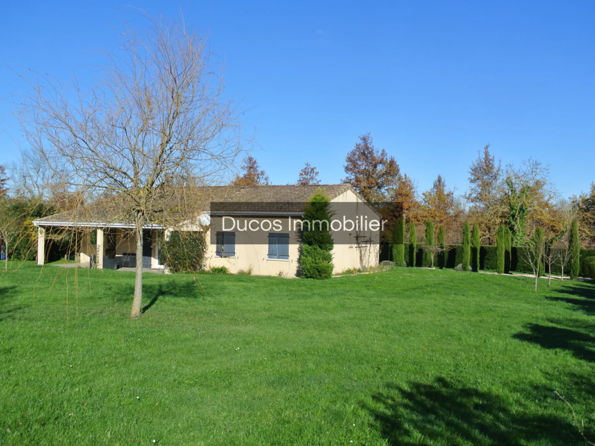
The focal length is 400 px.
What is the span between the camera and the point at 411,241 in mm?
31391

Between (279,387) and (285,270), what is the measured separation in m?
15.6

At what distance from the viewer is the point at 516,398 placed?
506 centimetres

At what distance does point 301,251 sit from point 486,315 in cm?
1107

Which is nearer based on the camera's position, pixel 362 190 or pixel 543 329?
pixel 543 329

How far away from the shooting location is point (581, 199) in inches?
1455

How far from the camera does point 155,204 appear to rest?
28.7ft

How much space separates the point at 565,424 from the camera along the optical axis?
431cm

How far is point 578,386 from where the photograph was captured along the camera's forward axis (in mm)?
5599

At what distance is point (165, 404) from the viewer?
465 cm

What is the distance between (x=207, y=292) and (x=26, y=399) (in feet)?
30.5

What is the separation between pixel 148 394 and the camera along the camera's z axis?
4.95 meters

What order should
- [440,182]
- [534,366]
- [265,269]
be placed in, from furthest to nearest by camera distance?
[440,182], [265,269], [534,366]

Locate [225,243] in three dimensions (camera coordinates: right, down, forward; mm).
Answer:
(-3980, 1132, 22335)

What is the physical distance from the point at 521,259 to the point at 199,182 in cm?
2403

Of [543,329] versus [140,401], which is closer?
[140,401]

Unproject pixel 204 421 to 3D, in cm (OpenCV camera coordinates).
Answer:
(-98, 209, 427)

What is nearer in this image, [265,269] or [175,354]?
[175,354]

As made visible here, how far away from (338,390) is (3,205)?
27754mm

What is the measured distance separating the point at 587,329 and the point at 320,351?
279 inches

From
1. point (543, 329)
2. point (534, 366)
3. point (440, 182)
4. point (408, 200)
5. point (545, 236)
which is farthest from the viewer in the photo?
point (440, 182)

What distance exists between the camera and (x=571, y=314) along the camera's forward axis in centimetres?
1176

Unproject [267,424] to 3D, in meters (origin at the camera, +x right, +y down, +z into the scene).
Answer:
(-0.32, 2.12, 4.24)
